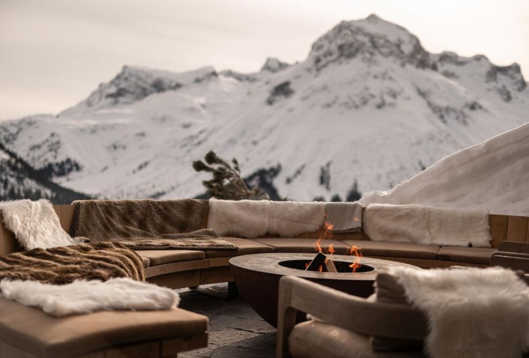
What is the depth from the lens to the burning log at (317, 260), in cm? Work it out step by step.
Edges: (321, 252), (307, 270)
True span across the line of sight: about 13.4 cm
Span in pixels = sqrt((321 - 307)^2 + (270 - 252)^2) = 23 px
Focal length: about 530 px
Distance from the camera = focal length * true span / span in pixels = 530 * 13.4 / 23 = 308.8 cm
